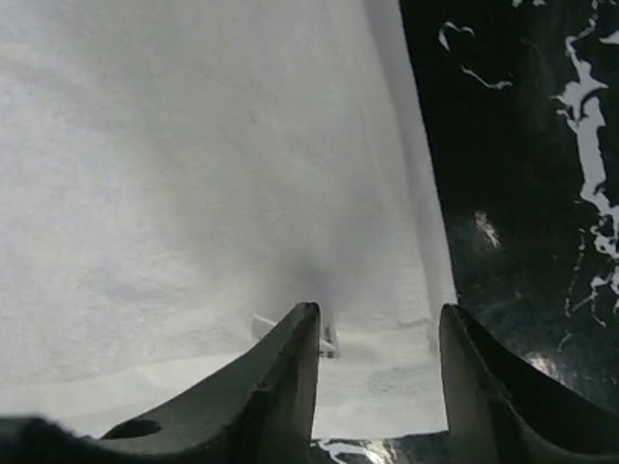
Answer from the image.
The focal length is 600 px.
How far must the end effector move forward until its tips are level with the white towel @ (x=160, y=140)?
46 mm.

The gripper must shift which way to line up with the white towel, left or right?
Left.

